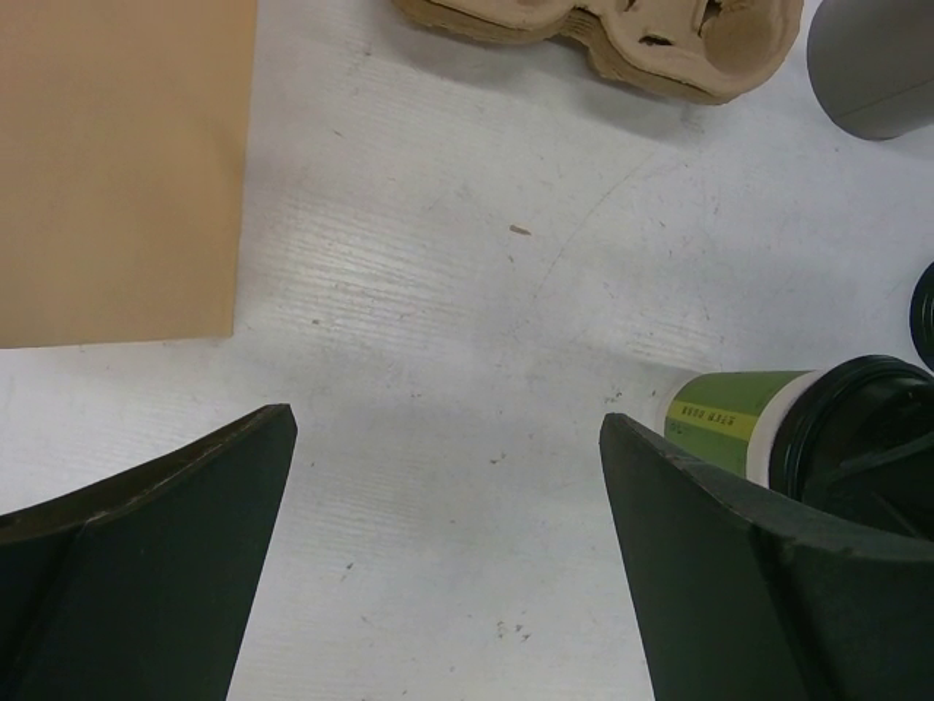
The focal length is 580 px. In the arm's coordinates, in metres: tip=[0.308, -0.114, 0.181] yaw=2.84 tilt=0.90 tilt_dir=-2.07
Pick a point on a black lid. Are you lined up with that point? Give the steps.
Black lid: pixel (923, 303)
Going straight down, the gripper lands at: (384, 385)
Offset right in the picture ~ 0.358 m
Offset up in the picture ~ 0.054 m
Picture right, in the arm's axes = (cos(yaw), sin(yaw)) = (cos(2.84), sin(2.84)) = (-0.955, 0.297)
Picture up, in the arm's axes = (-sin(yaw), cos(yaw)) = (-0.297, -0.955)
Move = offset right * picture right + offset up * picture up = 0.358 * (-0.955, 0.297) + 0.054 * (-0.297, -0.955) = (-0.358, 0.055) m
Target = tip + move = (0.308, -0.114) + (-0.358, 0.055) = (-0.050, -0.059) m
Distance to move = sqrt((-0.358)**2 + 0.055**2) = 0.362 m
Lined up (within 0.02 m)? 0.362 >= 0.02, so no
